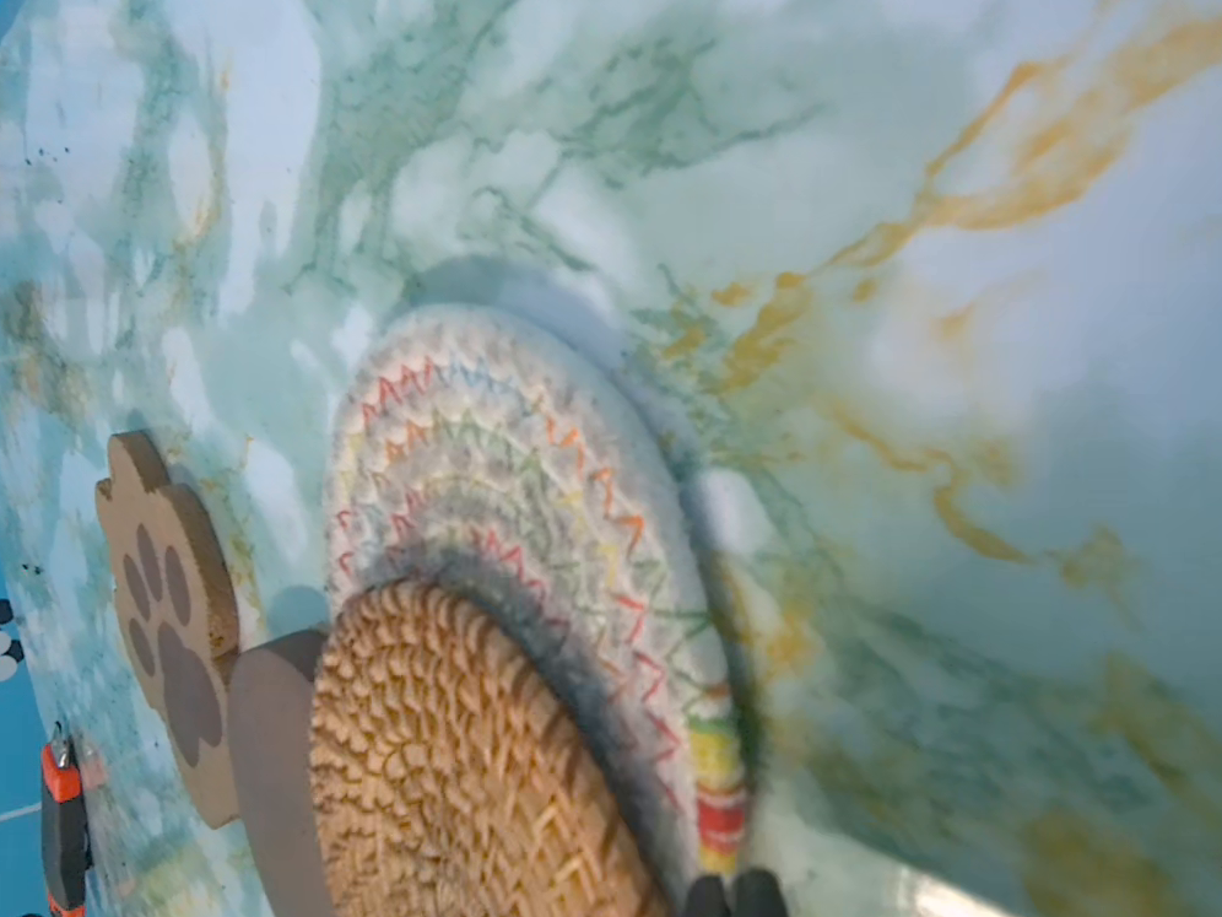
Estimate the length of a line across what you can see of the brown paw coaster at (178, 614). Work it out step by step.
True size ≈ 12.3 cm
Opposite edges: (137, 432), (223, 825)
Size in pixels = √((223 - 137)² + (825 - 432)²) = 402 px
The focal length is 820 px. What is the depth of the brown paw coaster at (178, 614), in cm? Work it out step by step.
Depth = focal length × true size / size in pixels = 820 × 12.3 / 402 = 25.1 cm
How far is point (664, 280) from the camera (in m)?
0.102
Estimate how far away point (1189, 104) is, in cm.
6.3
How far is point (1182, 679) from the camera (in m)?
0.072
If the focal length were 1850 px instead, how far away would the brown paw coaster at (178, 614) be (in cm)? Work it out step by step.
Depth = focal length × true size / size in pixels = 1850 × 12.3 / 402 = 56.6 cm
